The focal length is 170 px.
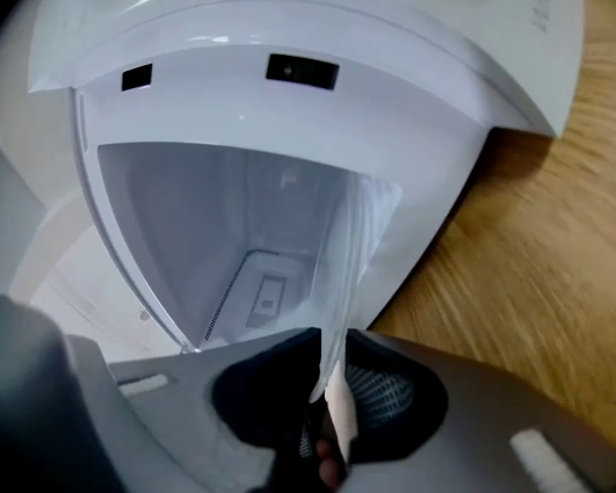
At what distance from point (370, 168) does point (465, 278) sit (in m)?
0.071

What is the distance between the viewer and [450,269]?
7.6 cm

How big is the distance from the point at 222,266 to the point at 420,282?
1.049 feet

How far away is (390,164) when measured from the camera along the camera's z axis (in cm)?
5.7

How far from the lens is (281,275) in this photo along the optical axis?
38.6 centimetres

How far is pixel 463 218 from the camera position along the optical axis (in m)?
0.070

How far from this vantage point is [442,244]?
0.278ft

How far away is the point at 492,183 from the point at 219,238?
0.347 m

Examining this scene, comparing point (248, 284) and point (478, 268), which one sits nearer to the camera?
point (478, 268)

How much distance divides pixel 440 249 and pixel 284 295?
1.011 feet

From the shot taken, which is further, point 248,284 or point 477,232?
point 248,284

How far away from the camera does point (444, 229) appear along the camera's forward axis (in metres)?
0.084

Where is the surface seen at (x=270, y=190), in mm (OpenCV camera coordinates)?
(-75, -109, 336)

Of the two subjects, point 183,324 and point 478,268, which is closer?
point 478,268

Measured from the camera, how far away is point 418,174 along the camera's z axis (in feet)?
0.188

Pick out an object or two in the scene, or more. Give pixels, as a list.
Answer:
- turntable plate [352,259]

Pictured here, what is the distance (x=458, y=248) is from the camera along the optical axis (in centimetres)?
7.2

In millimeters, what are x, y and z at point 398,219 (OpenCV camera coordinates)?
(40, -12, 70)
